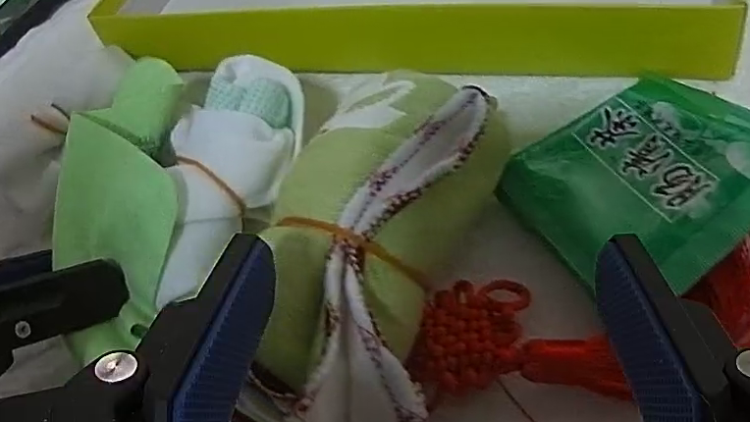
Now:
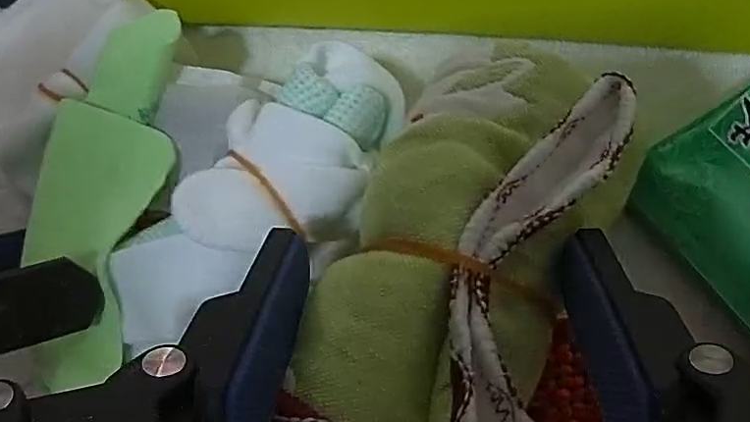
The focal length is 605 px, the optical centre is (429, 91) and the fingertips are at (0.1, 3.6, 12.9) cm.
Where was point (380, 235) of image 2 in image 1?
[284, 215]
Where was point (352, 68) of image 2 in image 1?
[255, 70]
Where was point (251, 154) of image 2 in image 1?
[194, 156]
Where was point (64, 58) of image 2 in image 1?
[52, 98]
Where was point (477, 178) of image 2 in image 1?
[357, 170]
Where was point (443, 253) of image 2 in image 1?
[327, 227]
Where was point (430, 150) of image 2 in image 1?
[326, 151]
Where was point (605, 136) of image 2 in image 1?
[461, 135]
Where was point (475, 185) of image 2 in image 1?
[355, 176]
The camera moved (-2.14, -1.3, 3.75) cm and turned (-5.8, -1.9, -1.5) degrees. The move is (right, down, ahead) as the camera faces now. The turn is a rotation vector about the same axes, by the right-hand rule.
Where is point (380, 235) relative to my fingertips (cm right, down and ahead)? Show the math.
In image 1: (284, 215)
Lens distortion: small
With the camera's turn undone = (284, 215) rotated by (5.8, 1.9, 1.5) degrees = (305, 148)
Shift in y = 148 − 235 = -87 px
Pixels from centre = 148 − 91 = 57 px
Depth = (focal length × move down − pixels from centre × move ahead) / shift = (605 × (-1.3) − 57 × 3.75) / (-87) = (-786.5 − 213.75) / (-87) = -1000.25 / (-87) = 11.5 cm
Right of the camera = (x − centre x) × depth / focal length = (380 − 429) × 11.5 / 605 = -0.9 cm
Down from the camera = (y − centre y) × depth / focal length = (235 − 91) × 11.5 / 605 = 2.7 cm
From the fingertips = (right, down, depth) − fingertips = (-0.9, 2.7, 11.5) − (0.1, 3.6, 12.9) = (-1.0, -0.9, -1.4) cm
If I closed now, would that point be between the fingertips? maybe
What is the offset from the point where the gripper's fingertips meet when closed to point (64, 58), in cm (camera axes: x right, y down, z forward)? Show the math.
In image 1: (52, 98)
Lens distortion: too large to triangulate
Estimated depth ≈ 24.5 cm
Right of the camera ≈ -17.0 cm
Down from the camera ≈ -1.5 cm
From the fingertips = (right, down, depth) − fingertips = (-17.0, -1.5, 24.5) − (0.1, 3.6, 12.9) = (-17.1, -5.1, 11.6) cm
If I closed now, would that point be between the fingertips? no
